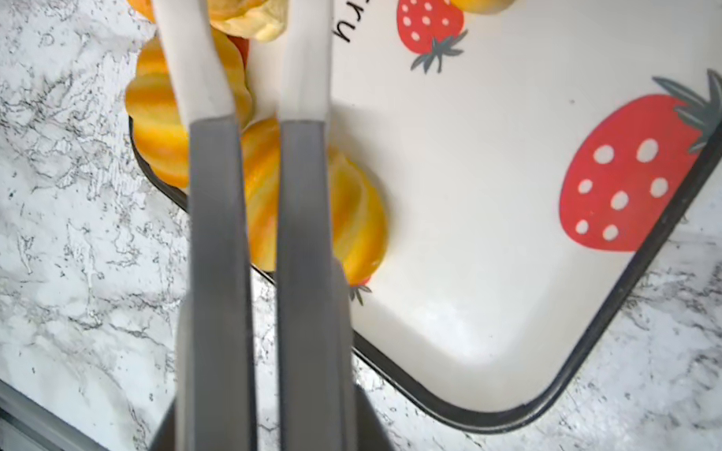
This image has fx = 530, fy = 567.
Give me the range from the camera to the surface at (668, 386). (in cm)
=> Around 25.8 cm.
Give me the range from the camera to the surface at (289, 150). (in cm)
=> Around 7.3 cm.
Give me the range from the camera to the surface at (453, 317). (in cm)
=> Around 27.7 cm.
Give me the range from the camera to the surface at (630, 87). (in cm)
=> Around 23.5 cm.
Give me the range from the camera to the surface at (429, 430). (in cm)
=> Around 29.6 cm.
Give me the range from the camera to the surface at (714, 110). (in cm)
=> Around 22.2 cm.
